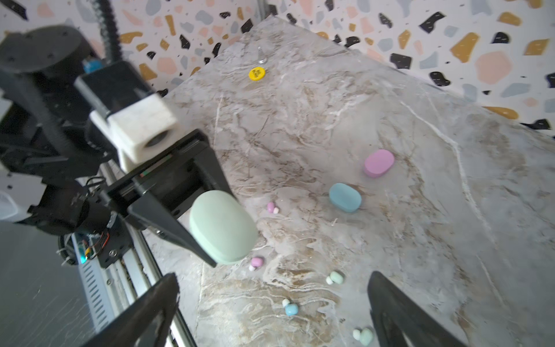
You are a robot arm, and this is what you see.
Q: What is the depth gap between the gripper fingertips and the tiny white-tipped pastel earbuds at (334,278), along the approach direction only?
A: Looking down the gripper's axis, the fingertips are behind the tiny white-tipped pastel earbuds at (334,278) by 15.1 centimeters.
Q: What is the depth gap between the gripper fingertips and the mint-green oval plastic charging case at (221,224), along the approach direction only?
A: Looking down the gripper's axis, the fingertips are behind the mint-green oval plastic charging case at (221,224) by 5.5 centimeters.
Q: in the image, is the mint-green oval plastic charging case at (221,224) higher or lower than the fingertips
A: In the image, the mint-green oval plastic charging case at (221,224) appears higher than the fingertips.
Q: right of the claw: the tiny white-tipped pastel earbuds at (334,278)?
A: Yes.
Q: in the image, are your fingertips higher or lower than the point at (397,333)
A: In the image, the fingertips appear higher than the point at (397,333).
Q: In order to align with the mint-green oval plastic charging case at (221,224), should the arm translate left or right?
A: Relative to the end effector, the mint-green oval plastic charging case at (221,224) falls on the left.
